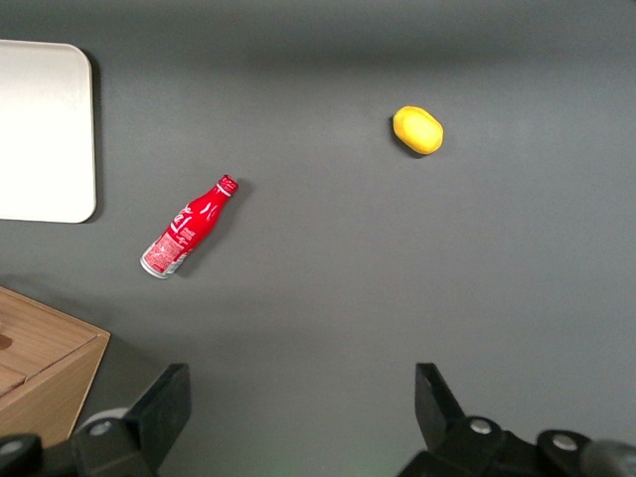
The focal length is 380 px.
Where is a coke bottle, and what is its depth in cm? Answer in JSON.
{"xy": [189, 227], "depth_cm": 55.5}
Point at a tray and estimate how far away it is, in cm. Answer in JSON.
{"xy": [45, 129], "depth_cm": 58.0}
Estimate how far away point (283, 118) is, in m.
0.58
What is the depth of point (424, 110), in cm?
56.8
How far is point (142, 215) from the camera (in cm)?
60.2
